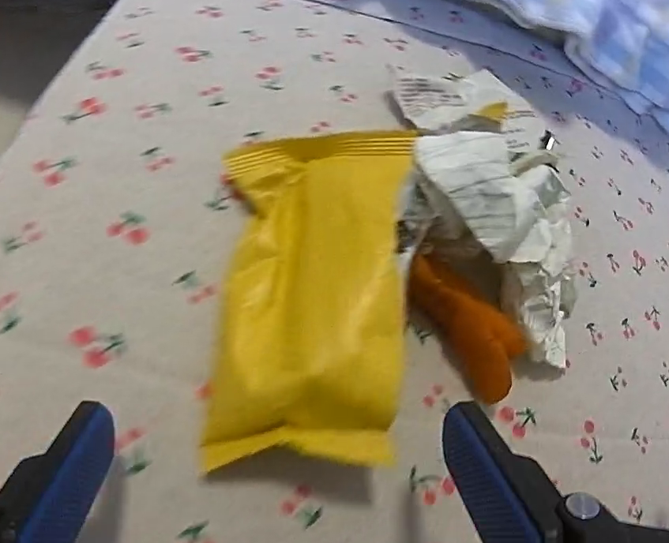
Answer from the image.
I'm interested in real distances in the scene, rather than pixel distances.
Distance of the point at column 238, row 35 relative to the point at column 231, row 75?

1.5 inches.

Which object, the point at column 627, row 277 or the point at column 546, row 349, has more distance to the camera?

The point at column 627, row 277.

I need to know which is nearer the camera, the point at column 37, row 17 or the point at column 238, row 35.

The point at column 238, row 35.

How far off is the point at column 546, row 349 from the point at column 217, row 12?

9.6 inches.

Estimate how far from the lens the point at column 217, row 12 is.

9.7 inches.

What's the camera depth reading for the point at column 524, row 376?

7.2 inches.

